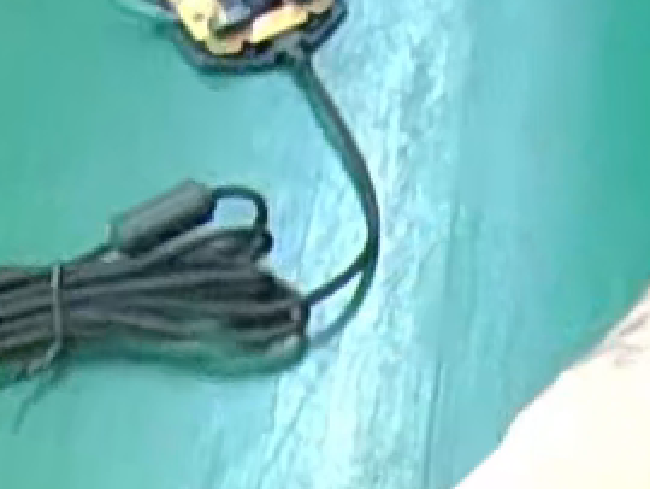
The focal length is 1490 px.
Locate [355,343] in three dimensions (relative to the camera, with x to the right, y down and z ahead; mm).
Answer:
(8, 25, 386)

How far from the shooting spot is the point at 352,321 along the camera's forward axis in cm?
38.9

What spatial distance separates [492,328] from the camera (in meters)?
0.389

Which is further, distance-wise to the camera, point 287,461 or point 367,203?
point 367,203

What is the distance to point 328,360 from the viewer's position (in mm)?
384

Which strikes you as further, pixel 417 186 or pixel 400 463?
pixel 417 186

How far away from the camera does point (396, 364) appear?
1.246 ft

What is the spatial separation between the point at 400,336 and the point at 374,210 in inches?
1.62

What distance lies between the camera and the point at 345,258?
39.7 cm

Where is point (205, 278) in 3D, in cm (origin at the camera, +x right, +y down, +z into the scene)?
(-3.1, 0.9, 38.2)

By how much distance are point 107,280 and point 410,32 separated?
5.00 inches

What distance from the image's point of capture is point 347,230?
405mm

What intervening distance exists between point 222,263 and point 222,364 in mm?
26

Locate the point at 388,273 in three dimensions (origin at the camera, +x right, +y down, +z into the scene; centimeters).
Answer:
(1.7, 0.8, 39.4)

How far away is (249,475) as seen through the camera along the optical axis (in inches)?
14.56

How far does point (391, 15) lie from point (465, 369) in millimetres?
123

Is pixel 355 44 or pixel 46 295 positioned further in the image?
pixel 355 44

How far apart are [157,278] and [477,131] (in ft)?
0.350

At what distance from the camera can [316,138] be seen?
42.4 cm

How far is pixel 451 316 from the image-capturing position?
1.267 feet

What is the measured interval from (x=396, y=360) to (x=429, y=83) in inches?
3.76
